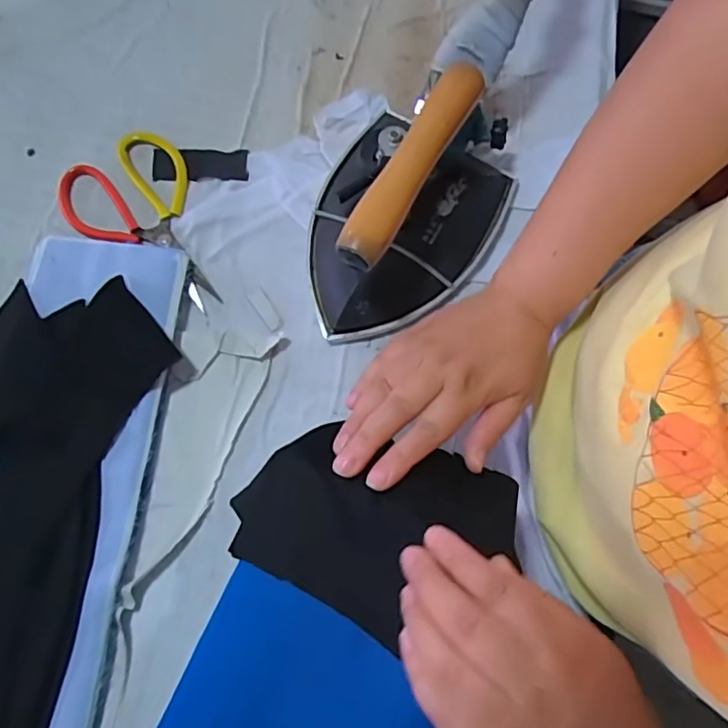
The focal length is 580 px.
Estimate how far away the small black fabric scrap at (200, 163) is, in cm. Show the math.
Edges: (152, 165), (247, 165)
True size across the view ≈ 8.3 cm
Apparent size = 247 - 152 = 95 px
Distance from the camera = focal length · true size / apparent size = 580 · 8.3 / 95 = 50.7 cm
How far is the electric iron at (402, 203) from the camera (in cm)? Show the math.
Edges: (474, 67), (328, 340)
True size across the view ≈ 23.6 cm
Apparent size = √((474 - 328)² + (340 - 67)²) = 310 px
Distance from the camera = focal length · true size / apparent size = 580 · 23.6 / 310 = 44.2 cm
